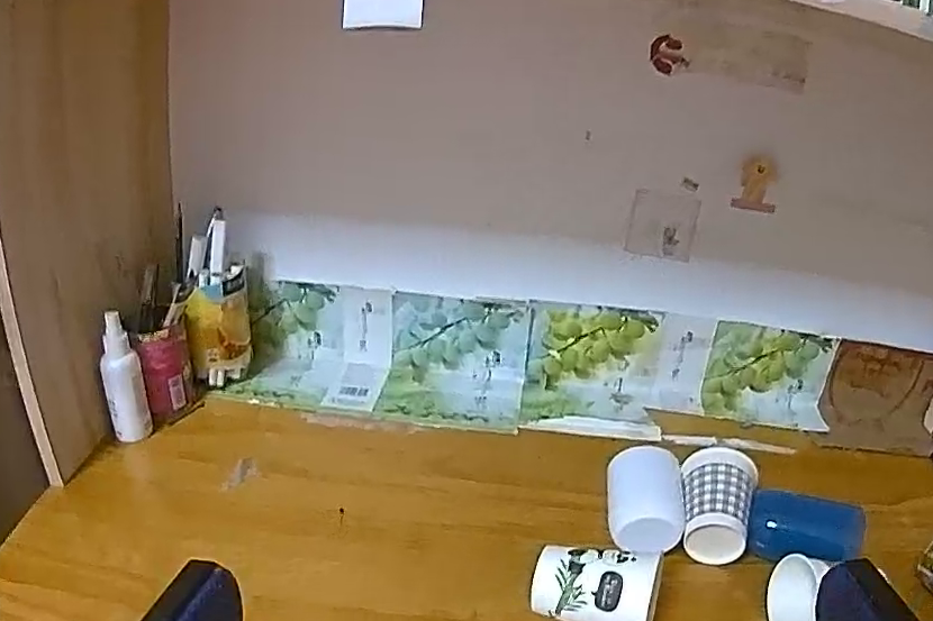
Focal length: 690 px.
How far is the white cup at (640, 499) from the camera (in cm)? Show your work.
Actual span ≈ 6.2 cm
Edges: (607, 501), (682, 498)
Span in pixels = √((682 - 607)² + (501 - 498)²) = 75 px
Distance = focal length · actual span / span in pixels = 690 · 6.2 / 75 = 57.0 cm
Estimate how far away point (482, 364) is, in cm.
78.3
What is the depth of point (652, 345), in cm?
76.5
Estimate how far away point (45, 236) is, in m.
0.478
